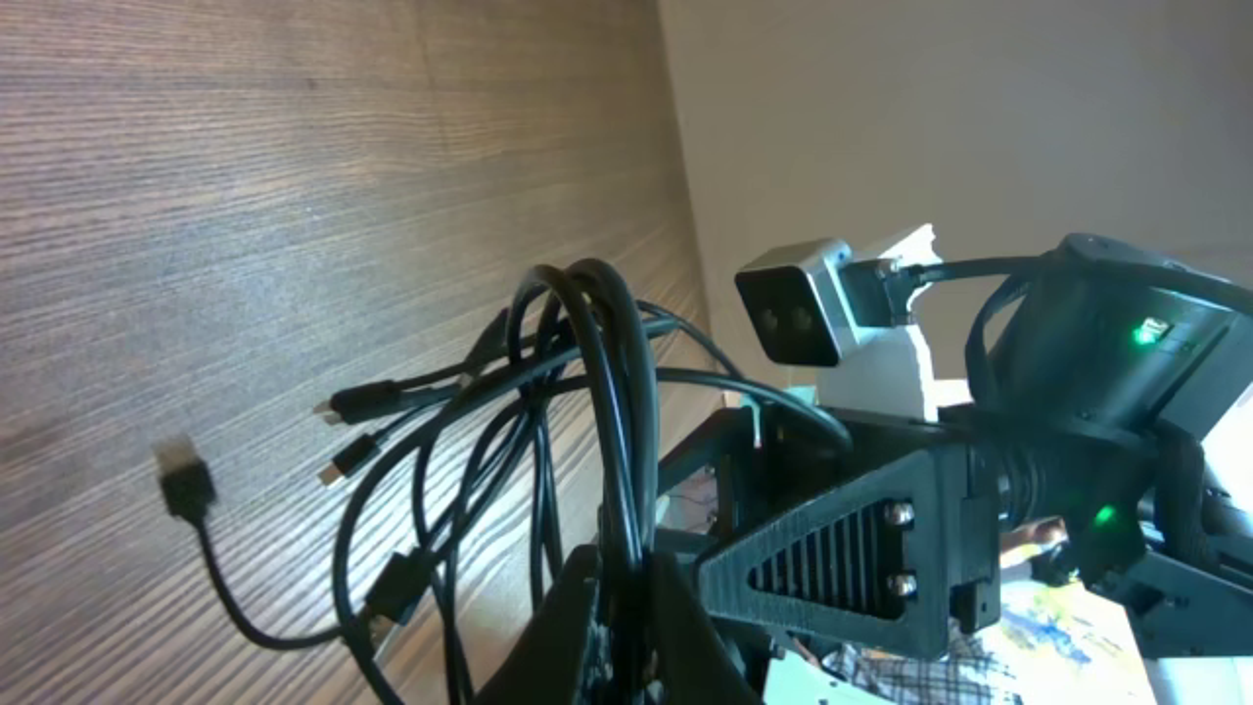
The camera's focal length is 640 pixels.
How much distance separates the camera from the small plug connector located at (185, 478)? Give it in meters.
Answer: 0.254
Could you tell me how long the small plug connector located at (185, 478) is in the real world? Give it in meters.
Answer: 0.035
